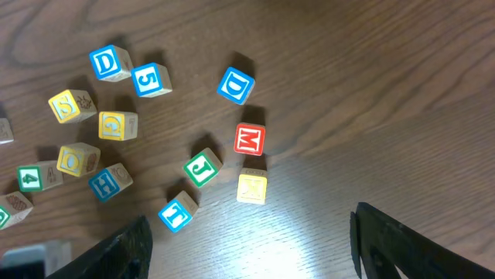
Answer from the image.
Width across the block seen at (175, 215), please. Around 1.6 in across.
Please tell me the depth of the yellow cube seen at (253, 181) as seen from the camera. That's 10.7 in.
